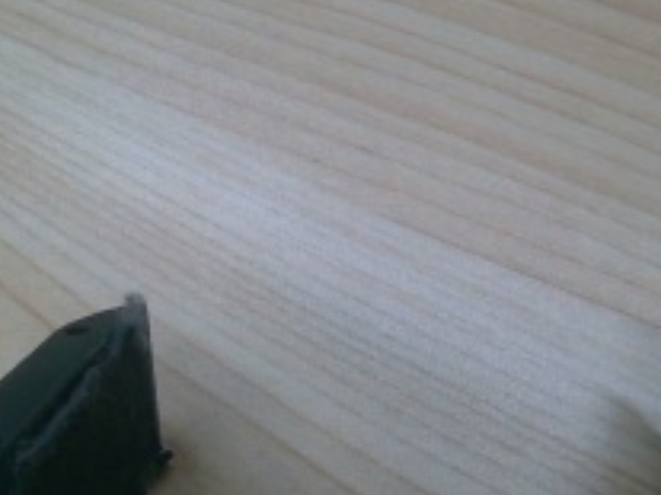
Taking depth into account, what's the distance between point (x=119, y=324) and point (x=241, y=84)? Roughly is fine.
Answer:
~97mm.
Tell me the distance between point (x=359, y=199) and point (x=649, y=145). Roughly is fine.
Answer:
~70mm.
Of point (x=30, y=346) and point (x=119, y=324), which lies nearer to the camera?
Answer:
Point (x=119, y=324).
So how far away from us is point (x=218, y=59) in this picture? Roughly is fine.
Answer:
~179mm.
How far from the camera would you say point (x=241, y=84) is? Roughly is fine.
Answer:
~175mm.
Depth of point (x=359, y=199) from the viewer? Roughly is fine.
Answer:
~159mm.
